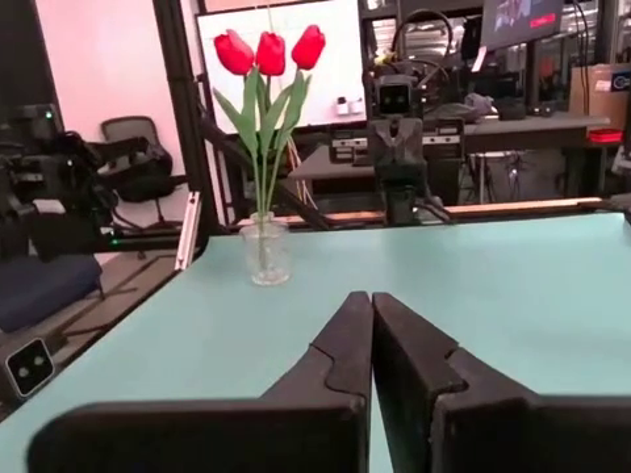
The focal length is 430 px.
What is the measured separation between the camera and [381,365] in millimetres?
88

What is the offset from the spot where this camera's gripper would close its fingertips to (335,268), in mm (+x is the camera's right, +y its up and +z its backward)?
(15, -29, -530)

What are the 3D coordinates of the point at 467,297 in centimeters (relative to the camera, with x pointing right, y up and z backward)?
(18.4, -7.4, -50.8)

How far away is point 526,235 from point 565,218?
0.084 meters

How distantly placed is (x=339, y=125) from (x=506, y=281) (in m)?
2.909

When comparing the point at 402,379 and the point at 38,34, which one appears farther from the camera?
the point at 38,34

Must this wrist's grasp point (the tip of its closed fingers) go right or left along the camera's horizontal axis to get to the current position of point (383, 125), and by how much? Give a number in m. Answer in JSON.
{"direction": "right", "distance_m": 0.071}

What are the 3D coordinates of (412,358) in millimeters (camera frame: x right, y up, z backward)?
(16, -20, -69)

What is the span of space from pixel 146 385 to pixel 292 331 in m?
0.155

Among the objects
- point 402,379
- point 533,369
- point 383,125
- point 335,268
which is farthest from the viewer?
point 335,268

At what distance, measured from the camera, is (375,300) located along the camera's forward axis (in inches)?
3.90

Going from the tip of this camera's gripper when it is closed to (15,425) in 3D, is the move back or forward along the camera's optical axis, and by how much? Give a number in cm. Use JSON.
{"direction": "forward", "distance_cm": 27.6}

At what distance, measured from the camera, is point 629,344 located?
15.13 inches

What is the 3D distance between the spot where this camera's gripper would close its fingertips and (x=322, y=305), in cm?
43.1

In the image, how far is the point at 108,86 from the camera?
11.379ft

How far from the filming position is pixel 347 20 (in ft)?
10.349

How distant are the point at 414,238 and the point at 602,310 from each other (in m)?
0.320

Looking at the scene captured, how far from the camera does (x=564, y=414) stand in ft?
0.112

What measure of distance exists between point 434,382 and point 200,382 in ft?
1.279

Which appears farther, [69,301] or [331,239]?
[69,301]

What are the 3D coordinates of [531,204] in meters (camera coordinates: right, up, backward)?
(0.425, 0.063, -0.815)

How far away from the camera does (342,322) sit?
85 millimetres

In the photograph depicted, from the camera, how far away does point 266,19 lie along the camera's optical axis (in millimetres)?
3253

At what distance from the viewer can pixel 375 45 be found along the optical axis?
3378mm

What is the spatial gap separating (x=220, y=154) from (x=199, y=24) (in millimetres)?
3041

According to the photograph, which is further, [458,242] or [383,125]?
[458,242]

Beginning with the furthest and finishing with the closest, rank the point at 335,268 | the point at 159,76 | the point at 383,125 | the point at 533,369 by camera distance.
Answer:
the point at 159,76, the point at 335,268, the point at 383,125, the point at 533,369
